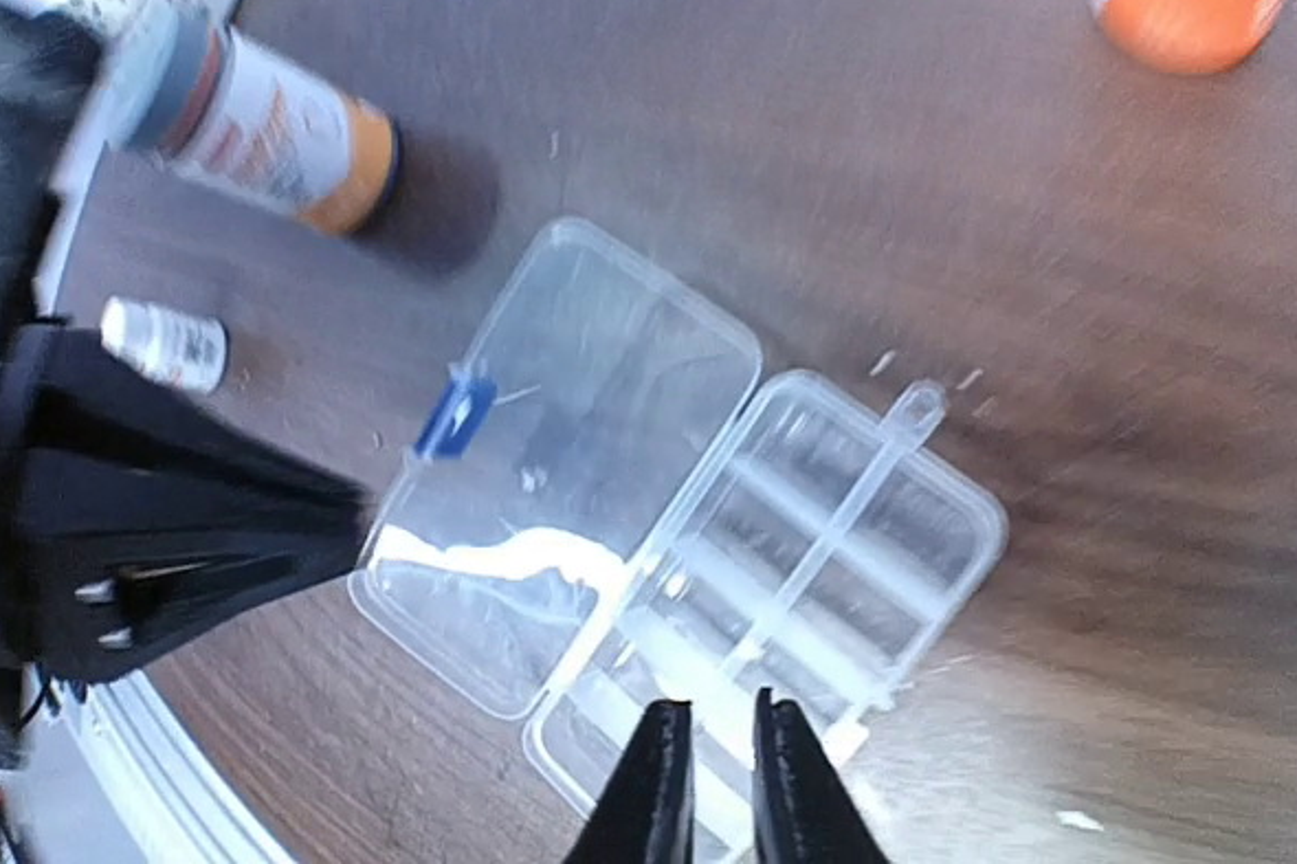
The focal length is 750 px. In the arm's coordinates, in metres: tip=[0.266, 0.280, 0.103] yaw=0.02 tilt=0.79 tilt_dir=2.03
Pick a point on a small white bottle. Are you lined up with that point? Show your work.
Small white bottle: pixel (179, 348)
Going straight down, the gripper lands at: (721, 730)
Offset right in the picture ≈ -0.287 m
Offset up in the picture ≈ 0.103 m
Picture right, in the arm's axes = (cos(yaw), sin(yaw)) = (cos(0.02), sin(0.02)) = (1.000, 0.020)
Picture up, in the arm's axes = (-sin(yaw), cos(yaw)) = (-0.020, 1.000)
Move = offset right × picture right + offset up × picture up = -0.287 × (1.000, 0.020) + 0.103 × (-0.020, 1.000) = (-0.289, 0.097) m
New position = tip + move = (0.266, 0.280) + (-0.289, 0.097) = (-0.023, 0.377) m
Length of the move = √((-0.289)² + 0.097²) = 0.305 m
Lined up (within 0.02 m)? 0.305 ≥ 0.02, so no
